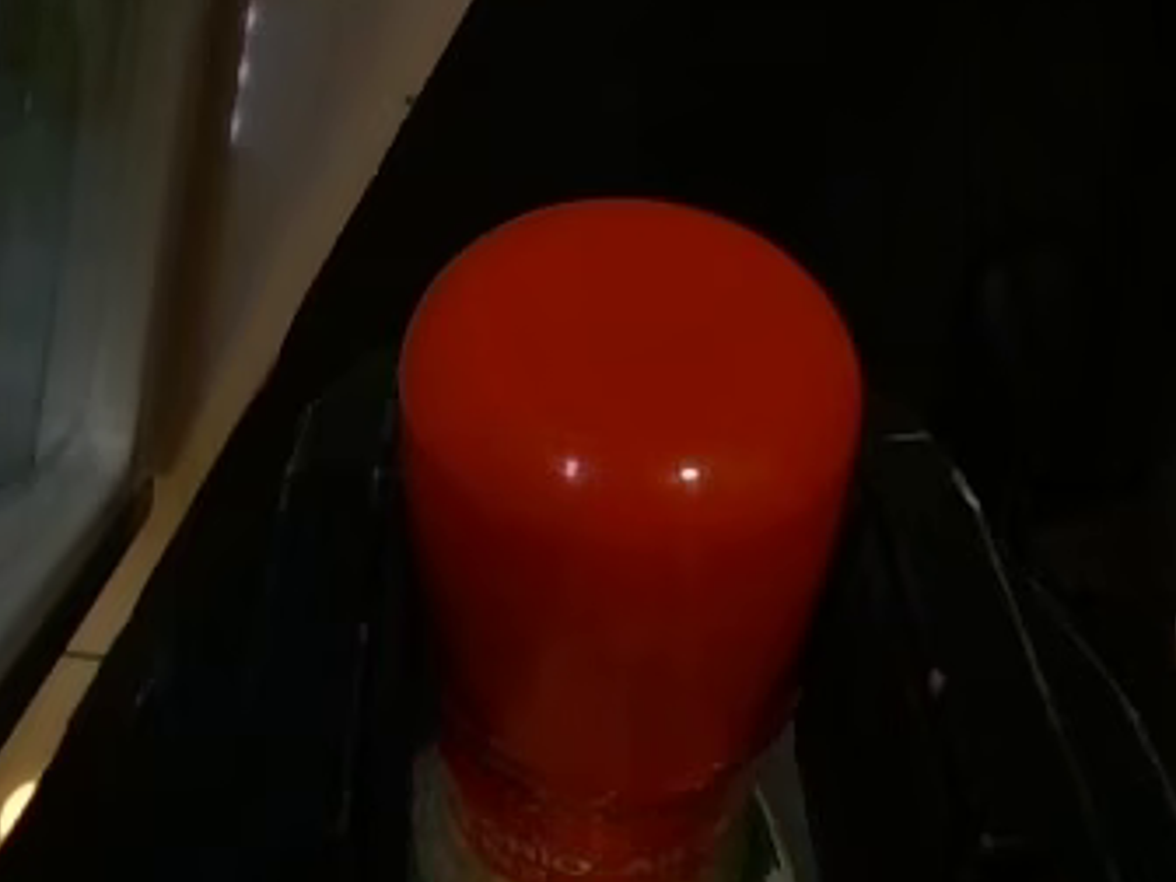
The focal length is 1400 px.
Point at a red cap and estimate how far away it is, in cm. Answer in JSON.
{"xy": [624, 386], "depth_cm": 7.2}
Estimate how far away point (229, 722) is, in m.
0.065
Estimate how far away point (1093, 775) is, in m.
0.065
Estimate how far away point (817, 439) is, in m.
0.072
